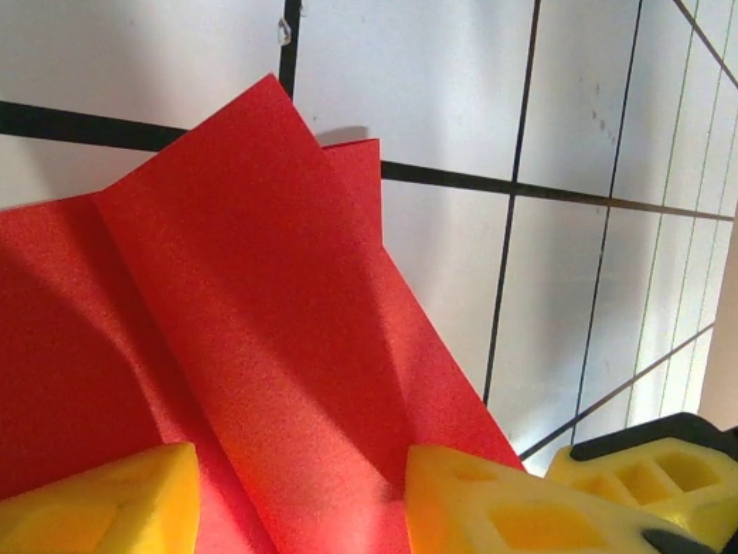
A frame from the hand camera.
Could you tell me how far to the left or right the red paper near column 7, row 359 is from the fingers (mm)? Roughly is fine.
Left 38 millimetres
